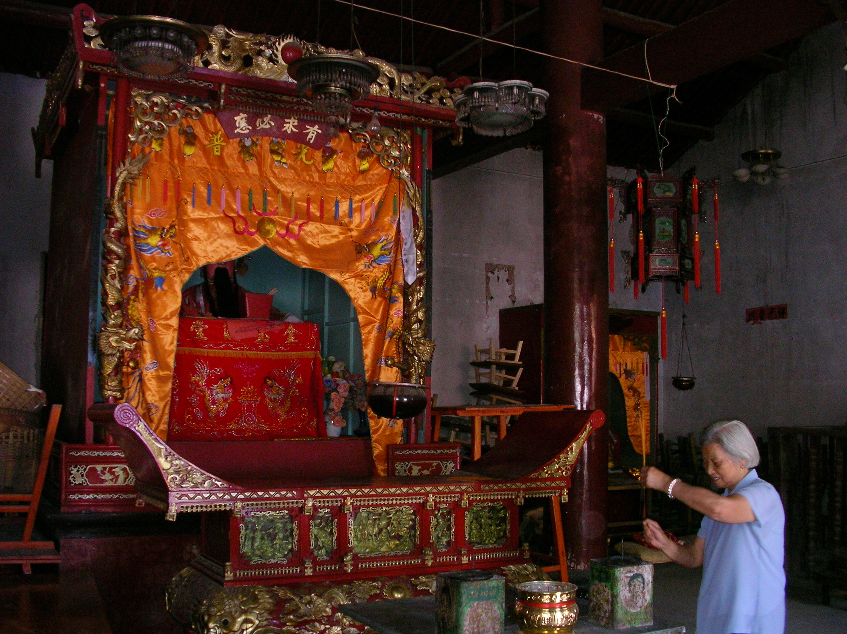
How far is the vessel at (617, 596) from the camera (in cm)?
329.4
